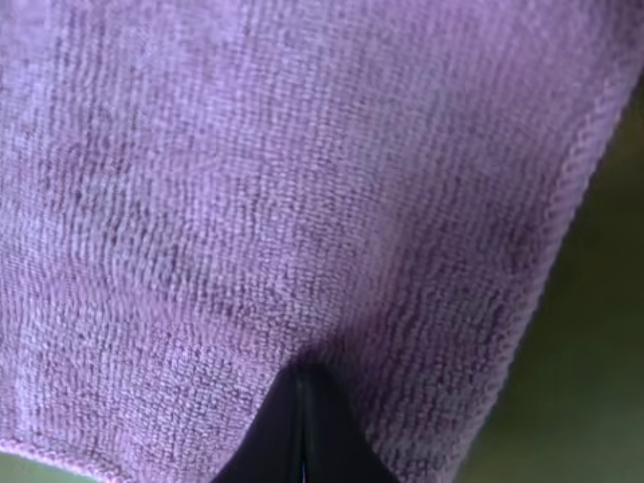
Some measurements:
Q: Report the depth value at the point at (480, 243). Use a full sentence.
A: The z-distance from the camera to the point at (480, 243) is 8.4 centimetres.
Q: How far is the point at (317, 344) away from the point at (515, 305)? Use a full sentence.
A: The distance of the point at (317, 344) from the point at (515, 305) is about 4.0 centimetres.
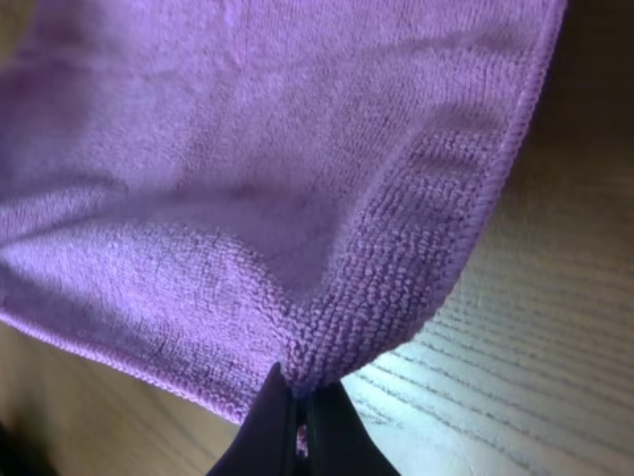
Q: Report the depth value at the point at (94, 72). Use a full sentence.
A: The z-distance from the camera to the point at (94, 72) is 26.1 centimetres.
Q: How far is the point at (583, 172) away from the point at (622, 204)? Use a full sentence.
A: The distance of the point at (583, 172) from the point at (622, 204) is about 1.5 centimetres.
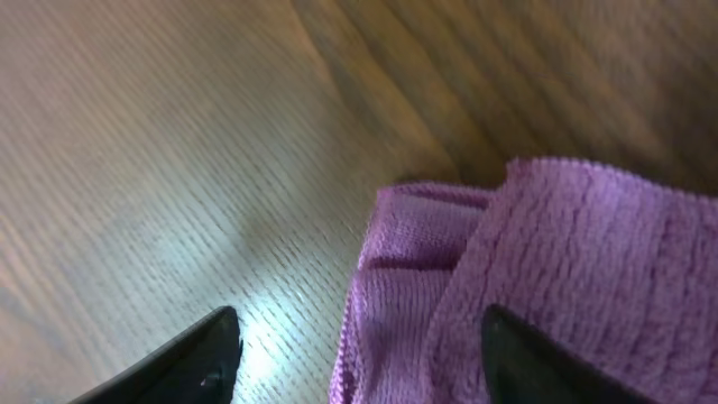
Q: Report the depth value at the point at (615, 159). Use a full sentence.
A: The z-distance from the camera to the point at (615, 159) is 12.8 centimetres.
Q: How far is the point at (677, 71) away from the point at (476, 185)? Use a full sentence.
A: The distance of the point at (677, 71) from the point at (476, 185) is about 7.7 centimetres.
